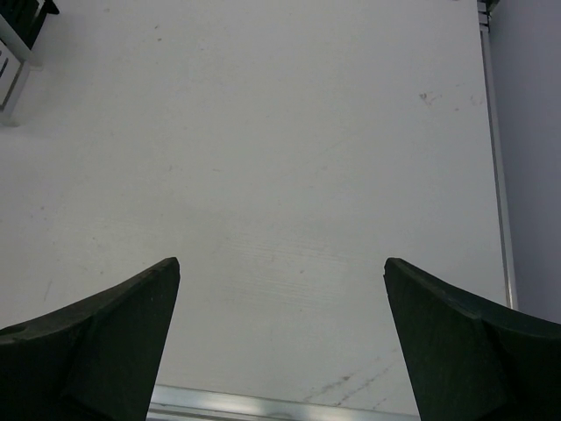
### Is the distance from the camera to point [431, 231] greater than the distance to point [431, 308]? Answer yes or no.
yes

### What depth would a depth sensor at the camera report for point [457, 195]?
48 cm

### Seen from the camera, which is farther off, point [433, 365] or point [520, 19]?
point [520, 19]

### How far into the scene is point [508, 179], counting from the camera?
52 cm

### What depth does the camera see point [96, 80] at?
51 cm

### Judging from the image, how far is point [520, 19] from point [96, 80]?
68 cm

